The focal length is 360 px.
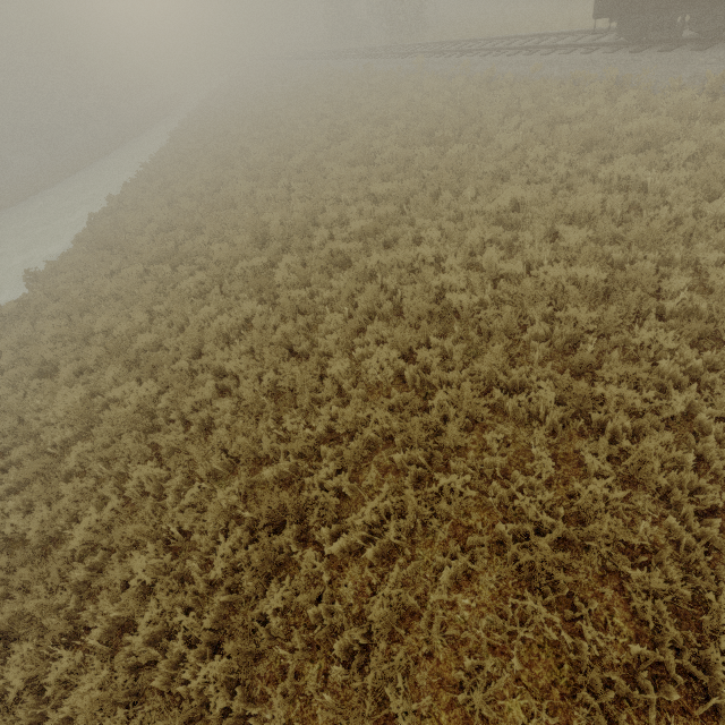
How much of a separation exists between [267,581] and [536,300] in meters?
6.16

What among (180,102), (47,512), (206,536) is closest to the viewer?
(206,536)

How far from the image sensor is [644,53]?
11992 mm

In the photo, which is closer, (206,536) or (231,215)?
(206,536)

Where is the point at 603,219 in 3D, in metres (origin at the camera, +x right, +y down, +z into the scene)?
(5.03, -3.00, 7.58)

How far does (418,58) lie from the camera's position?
20.0 m

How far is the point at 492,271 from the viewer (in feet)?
24.8

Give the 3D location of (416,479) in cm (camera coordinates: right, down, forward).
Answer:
(78, 171, 528)

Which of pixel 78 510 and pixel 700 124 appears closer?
pixel 78 510

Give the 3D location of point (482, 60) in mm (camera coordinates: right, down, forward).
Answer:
(5790, -14626, 17562)

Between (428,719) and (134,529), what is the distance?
177 inches

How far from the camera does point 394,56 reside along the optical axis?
24.8m

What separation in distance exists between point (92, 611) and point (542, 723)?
18.7 ft

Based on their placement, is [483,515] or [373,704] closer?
[373,704]

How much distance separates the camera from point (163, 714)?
425cm

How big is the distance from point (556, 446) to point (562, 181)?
7.79 meters

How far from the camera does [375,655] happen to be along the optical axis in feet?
12.3

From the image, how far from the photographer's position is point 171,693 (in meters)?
4.37

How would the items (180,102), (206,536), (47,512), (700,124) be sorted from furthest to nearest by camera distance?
(180,102) > (700,124) > (47,512) > (206,536)

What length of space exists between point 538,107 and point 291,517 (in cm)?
1527

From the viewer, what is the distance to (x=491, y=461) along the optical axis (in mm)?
4969
